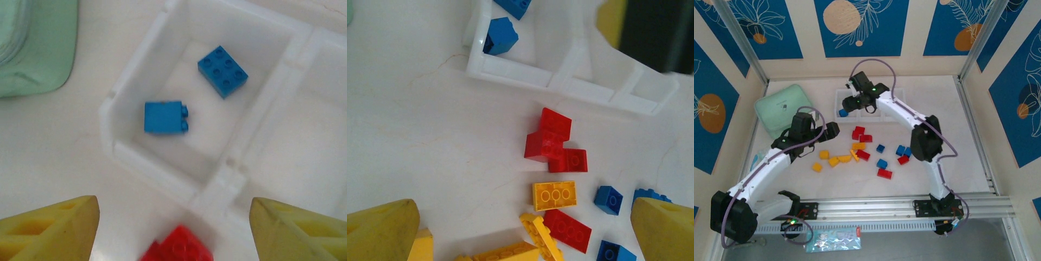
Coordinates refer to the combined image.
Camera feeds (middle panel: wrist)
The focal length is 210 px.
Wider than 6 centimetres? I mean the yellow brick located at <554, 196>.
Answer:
No.
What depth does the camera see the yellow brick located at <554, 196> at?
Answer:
10.4 inches.
